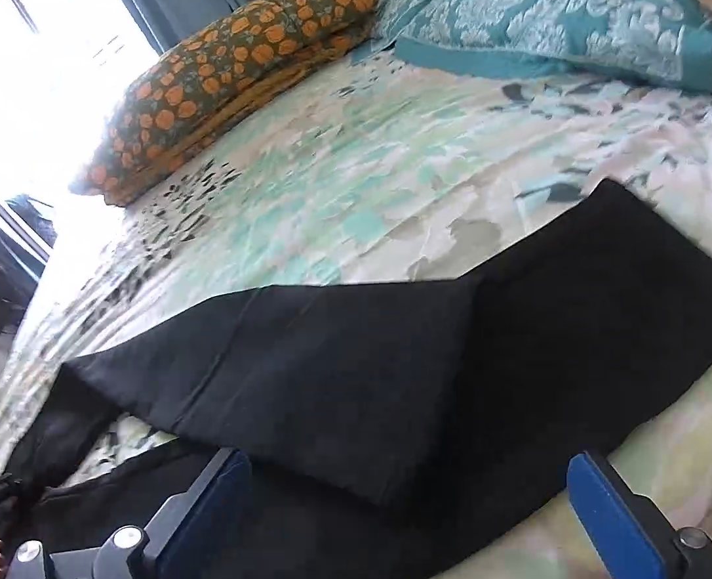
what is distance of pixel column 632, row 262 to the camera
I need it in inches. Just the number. 6.9
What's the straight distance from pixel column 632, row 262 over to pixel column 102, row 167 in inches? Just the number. 45.0
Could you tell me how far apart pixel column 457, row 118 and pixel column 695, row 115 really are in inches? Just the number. 10.0
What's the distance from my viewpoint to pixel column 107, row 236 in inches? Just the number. 38.9
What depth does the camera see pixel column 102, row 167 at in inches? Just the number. 35.2
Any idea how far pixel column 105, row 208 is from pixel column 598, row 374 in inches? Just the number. 65.2
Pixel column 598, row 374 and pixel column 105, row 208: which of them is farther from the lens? pixel column 105, row 208
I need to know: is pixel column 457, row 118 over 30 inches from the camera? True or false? false
